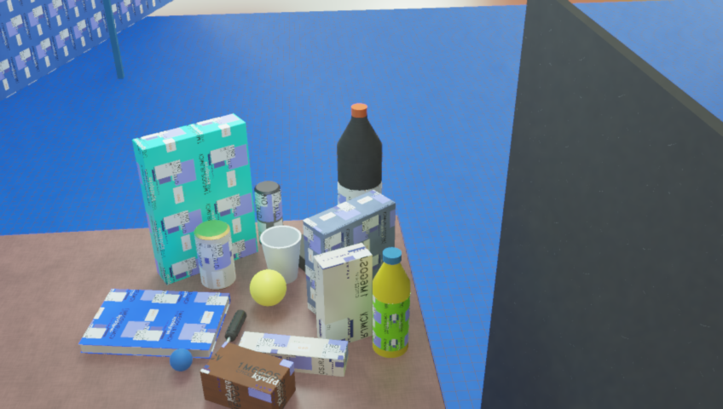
(1) distance from camera to the bottle @ column 390, row 306, in cm? Reply in plain English.
Solution: Depth: 113.5 cm.
(2) What's the distance from my viewpoint to the spot at pixel column 531, row 407, in cm? Reply in plain English.
Solution: About 147.5 cm from the camera.
(3) Which of the cup @ column 282, row 256 and the spot at pixel column 228, row 350 is at the front, depth-wise? Reply in plain English.
Solution: the spot at pixel column 228, row 350
(4) If I'm looking through this camera, how far away is the book @ column 156, row 323, in cm? Reply in plain English.
Solution: It's about 124.1 cm away.
(5) How far off is the box @ column 195, row 191 from whoever took this picture, in cm? Reply in plain English.
Solution: 131.4 cm or so.
